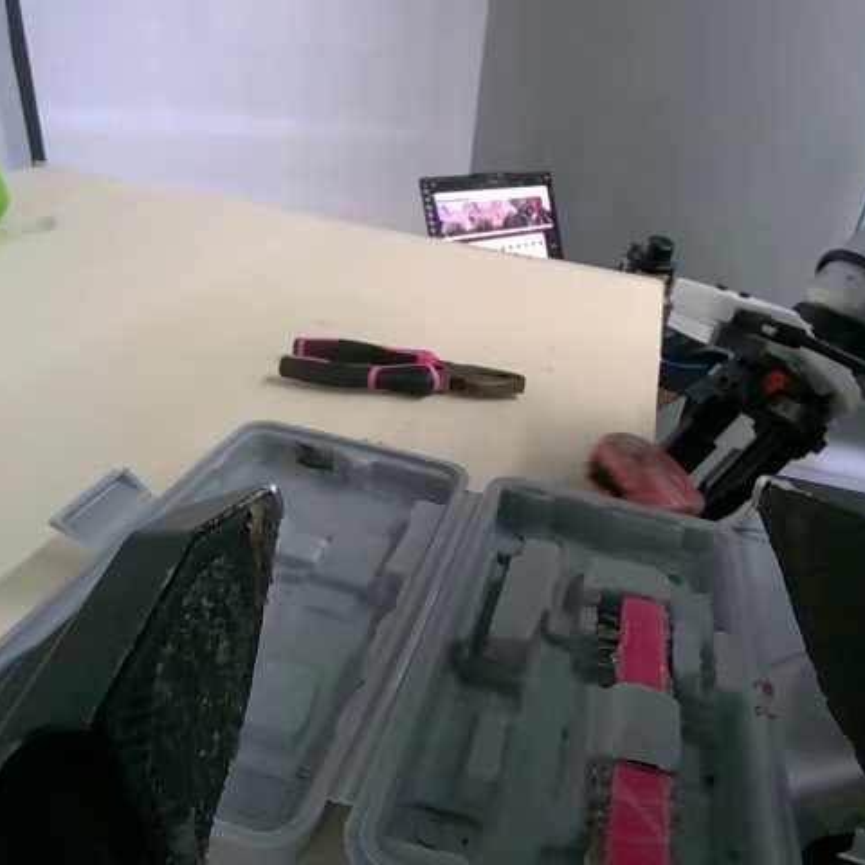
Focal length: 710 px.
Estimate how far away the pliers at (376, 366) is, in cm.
43.7
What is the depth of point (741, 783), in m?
0.21
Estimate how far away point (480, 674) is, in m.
0.24
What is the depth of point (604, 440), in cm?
37.5
